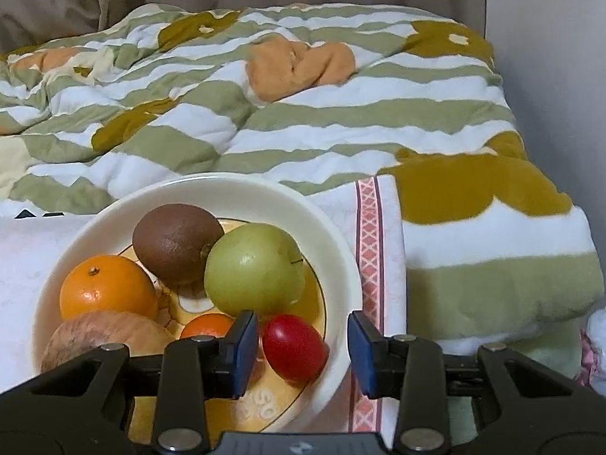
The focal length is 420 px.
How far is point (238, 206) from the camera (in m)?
0.277
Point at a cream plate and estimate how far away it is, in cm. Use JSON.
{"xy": [338, 236], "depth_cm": 23.2}
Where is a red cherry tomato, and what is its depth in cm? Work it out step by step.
Position in the image: (294, 348)
Edge pixels: (271, 368), (315, 329)
Size in pixels = √((315 - 271)² + (368 - 329)²) = 59 px
True size ≈ 2.8 cm
Distance = focal length · true size / size in pixels = 420 · 2.8 / 59 = 19.9 cm
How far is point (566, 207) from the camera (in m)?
0.371
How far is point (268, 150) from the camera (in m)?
0.648
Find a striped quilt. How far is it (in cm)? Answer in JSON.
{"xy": [239, 103], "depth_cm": 70.8}
